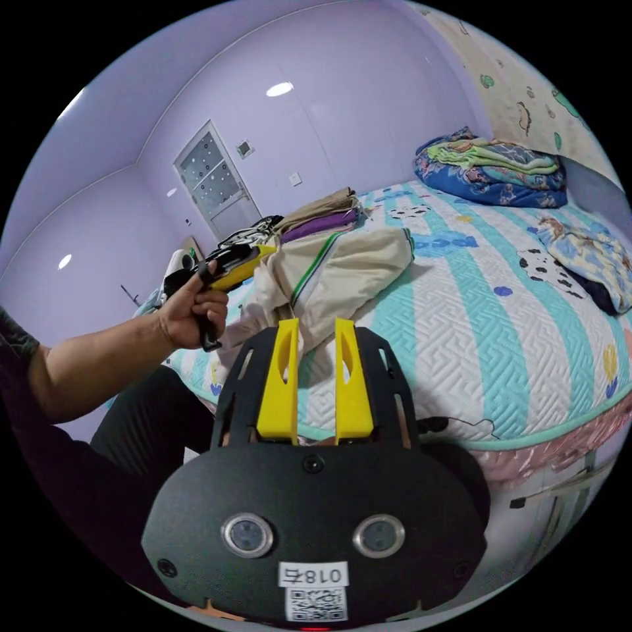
Tell me how far into the scene the spot at pixel (210, 371) sits, measured from the camera.
1: 8.2 inches
2: 13.9 inches
2
Estimate the distance that separates the spot at pixel (210, 371) and the spot at pixel (417, 384).
1: 3.6 inches
2: 7.3 inches
3: 15.0 inches
3
What's the front-to-back distance from the spot at pixel (220, 173) to the spot at pixel (198, 231), relative to the camera?
1: 25.7 inches
2: 46.3 inches
1
the camera and the spot at pixel (417, 384) less than 10 inches apart?
1: No
2: Yes
2
i need the depth for the spot at pixel (440, 399)
1: 13.3 inches
2: 6.1 inches
2
